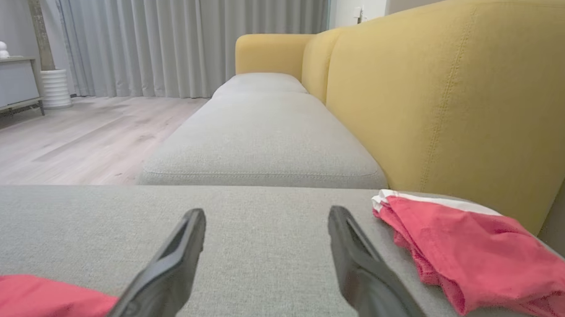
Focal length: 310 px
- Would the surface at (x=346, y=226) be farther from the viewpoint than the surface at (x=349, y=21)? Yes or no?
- no
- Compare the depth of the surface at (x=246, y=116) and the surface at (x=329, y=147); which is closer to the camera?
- the surface at (x=329, y=147)
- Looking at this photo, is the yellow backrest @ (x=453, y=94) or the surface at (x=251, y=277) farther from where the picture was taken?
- the yellow backrest @ (x=453, y=94)
